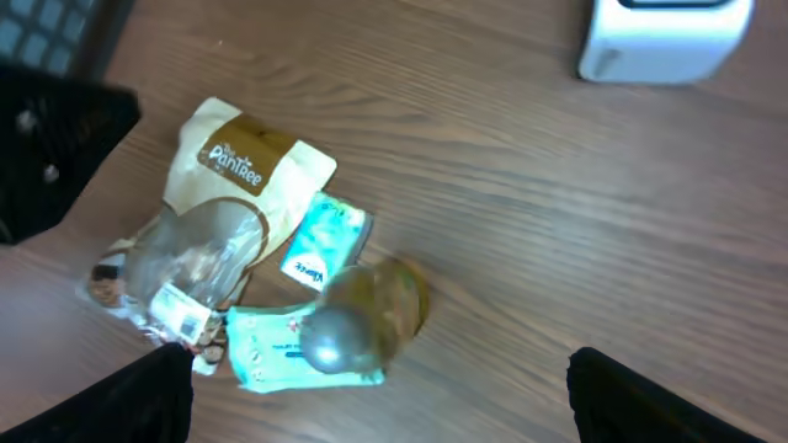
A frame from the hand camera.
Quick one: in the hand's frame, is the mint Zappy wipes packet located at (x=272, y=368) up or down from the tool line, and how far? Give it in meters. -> 0.183 meters down
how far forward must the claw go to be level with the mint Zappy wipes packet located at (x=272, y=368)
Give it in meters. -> 0.181 meters
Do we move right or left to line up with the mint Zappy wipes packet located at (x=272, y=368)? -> left
